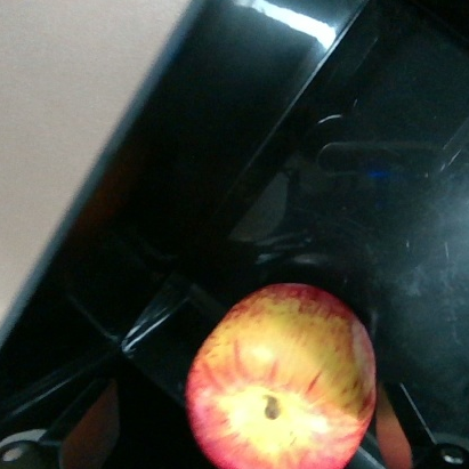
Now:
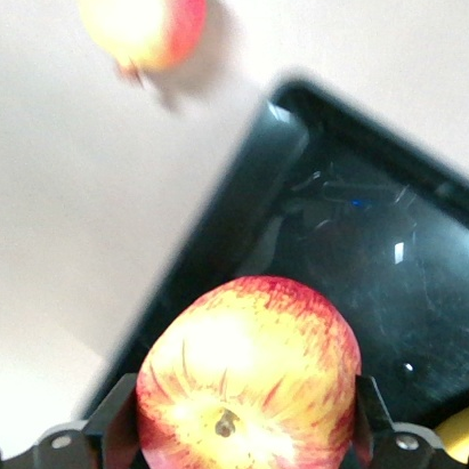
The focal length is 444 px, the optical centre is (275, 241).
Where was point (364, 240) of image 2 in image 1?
[444, 186]
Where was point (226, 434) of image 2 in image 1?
moved
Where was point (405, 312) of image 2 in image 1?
out of view
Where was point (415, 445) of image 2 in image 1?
on the gripper
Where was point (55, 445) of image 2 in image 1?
on the gripper
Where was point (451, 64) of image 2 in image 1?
out of view
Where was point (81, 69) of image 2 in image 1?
out of view
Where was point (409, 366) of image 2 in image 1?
out of view
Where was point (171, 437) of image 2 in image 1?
moved
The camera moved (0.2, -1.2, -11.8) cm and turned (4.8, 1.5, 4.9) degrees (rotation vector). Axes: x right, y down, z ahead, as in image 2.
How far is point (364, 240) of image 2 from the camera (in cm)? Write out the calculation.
Same point in image 1: (444, 186)
Lens distortion: small
With the camera's turn undone = (444, 186) rotated by (-4.8, -1.5, -4.9) degrees = (426, 210)
Parallax in x = 426 - 364 = 62 px
Pixels from centre = 426 - 275 = 151 px
Depth = (focal length · move right - pixels from centre · move ahead) / parallax = (444 · 0.2 - 151 · (-11.8)) / 62 = (88.8 - (-1781.8)) / 62 = 1870.6 / 62 = 30.2 cm
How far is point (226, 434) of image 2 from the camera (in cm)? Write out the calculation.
Same point in image 1: it moved, so can't triangulate
Depth by eye ≈ 12.0 cm
